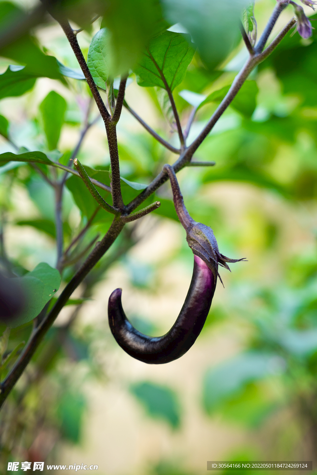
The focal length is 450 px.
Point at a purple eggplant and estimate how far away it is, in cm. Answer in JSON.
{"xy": [192, 300], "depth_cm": 33.1}
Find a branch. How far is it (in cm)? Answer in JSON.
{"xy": [213, 119], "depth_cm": 39.7}
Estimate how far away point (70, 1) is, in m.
0.274
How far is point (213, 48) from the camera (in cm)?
23.1
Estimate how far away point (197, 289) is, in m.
0.332
